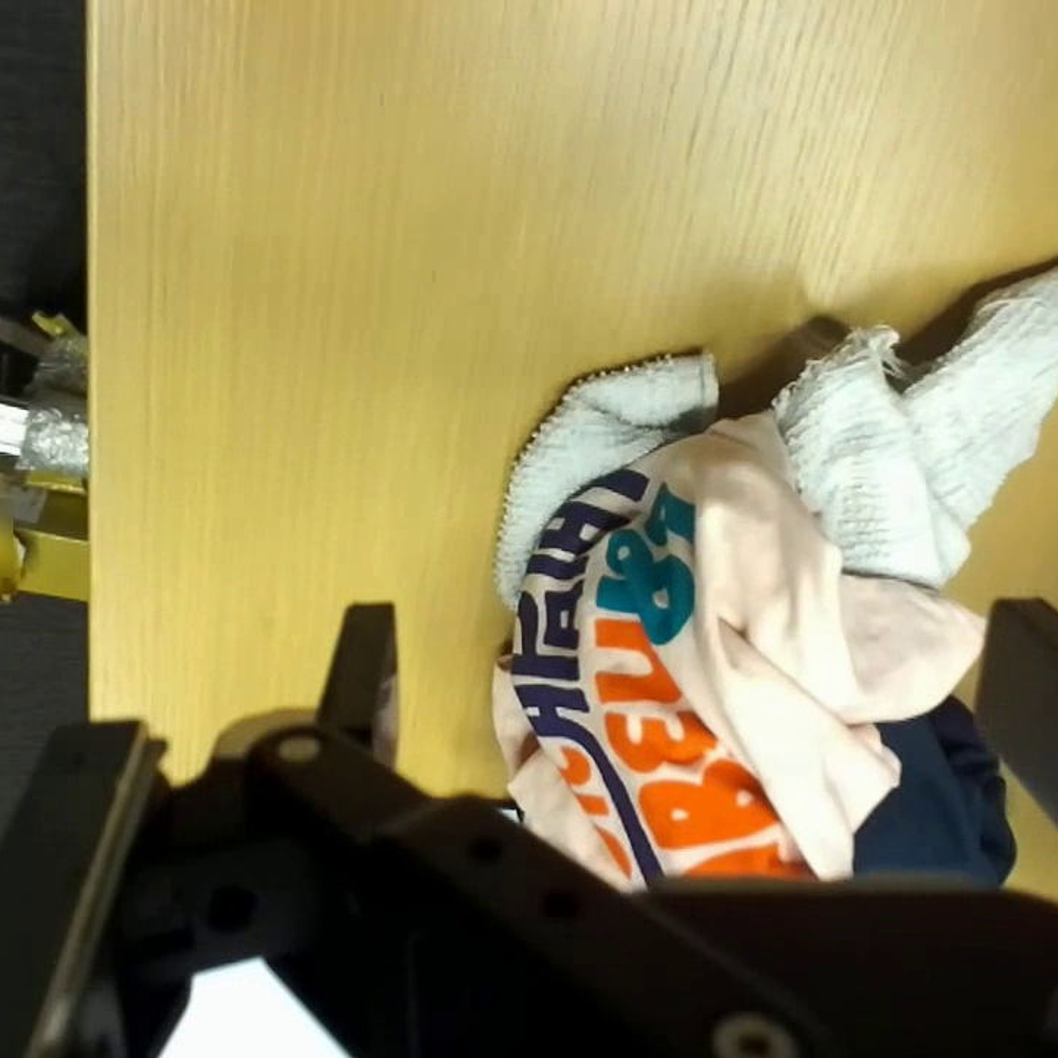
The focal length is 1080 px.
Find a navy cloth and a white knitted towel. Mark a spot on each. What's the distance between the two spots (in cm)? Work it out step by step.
Navy cloth: at (936, 832), depth ≈ 48.6 cm
White knitted towel: at (637, 406), depth ≈ 42.2 cm
Difference across the image ≈ 23.4 cm
Depth difference = 48.6 - 42.2 = 6.4 cm
Total distance = √(difference across the image² + depth difference²) = √(23.4² + 6.4²) = 24.3 cm
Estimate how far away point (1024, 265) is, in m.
0.435
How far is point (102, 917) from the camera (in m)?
0.090
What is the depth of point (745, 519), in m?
0.361
